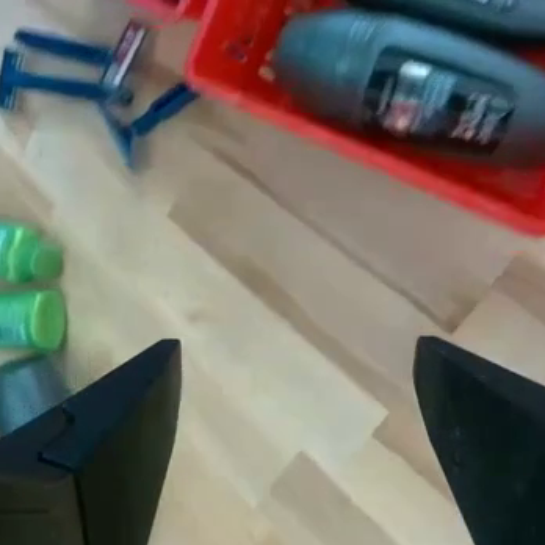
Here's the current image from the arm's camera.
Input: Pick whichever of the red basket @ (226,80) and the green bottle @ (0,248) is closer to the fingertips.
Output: The red basket
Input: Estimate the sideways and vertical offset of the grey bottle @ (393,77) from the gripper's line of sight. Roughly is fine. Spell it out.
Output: Right: four centimetres, up: six centimetres
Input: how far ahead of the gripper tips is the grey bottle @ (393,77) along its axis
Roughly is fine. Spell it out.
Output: Ten centimetres
